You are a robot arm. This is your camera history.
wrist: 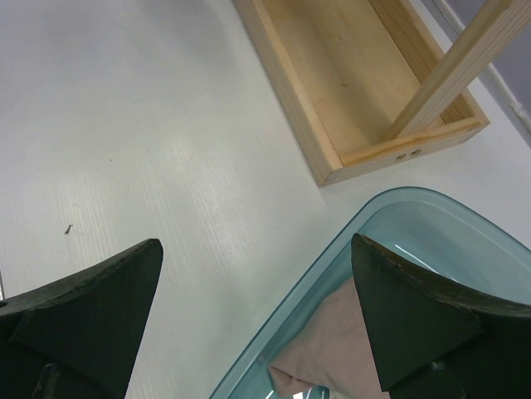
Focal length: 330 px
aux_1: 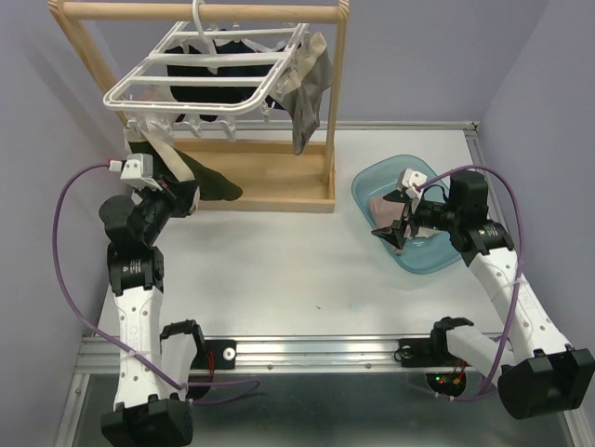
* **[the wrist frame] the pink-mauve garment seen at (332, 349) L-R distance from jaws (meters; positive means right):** 0.067
